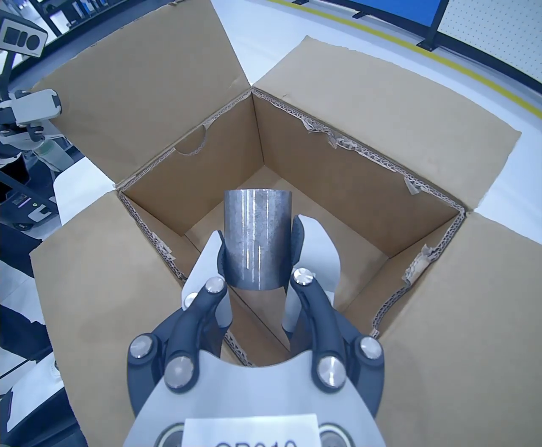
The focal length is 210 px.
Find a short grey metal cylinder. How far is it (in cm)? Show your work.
Location: (256, 216)
Edge pixels: (257, 189), (257, 290)
Size in pixels = 290 - 189 = 101 px
True size ≈ 5.0 cm
Depth = focal length × true size / size in pixels = 210 × 5.0 / 101 = 10.4 cm
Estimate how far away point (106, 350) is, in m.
0.167
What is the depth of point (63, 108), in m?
0.194
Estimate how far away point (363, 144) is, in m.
0.226
